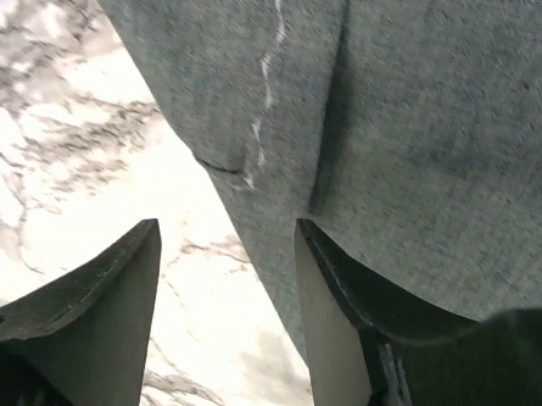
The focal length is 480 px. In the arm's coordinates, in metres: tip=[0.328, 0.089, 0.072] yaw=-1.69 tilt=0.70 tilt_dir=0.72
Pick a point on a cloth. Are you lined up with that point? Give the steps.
Cloth: pixel (384, 54)
Where the gripper would land if lowered straight down: (294, 175)
Error right in the image ≈ 0.028 m
Error up in the image ≈ 0.048 m
Image right, in the arm's axes = (cos(yaw), sin(yaw)) = (cos(-1.69), sin(-1.69)) = (-0.119, -0.993)
Image up, in the arm's axes = (-sin(yaw), cos(yaw)) = (0.993, -0.119)
Move = error right × image right + error up × image up = 0.028 × (-0.119, -0.993) + 0.048 × (0.993, -0.119) = (0.044, -0.034) m
Target = tip + move = (0.328, 0.089) + (0.044, -0.034) = (0.372, 0.055) m
Length of the move = √(0.044² + (-0.034)²) = 0.056 m
Lined up (within 0.02 m)? 0.056 ≥ 0.02, so no
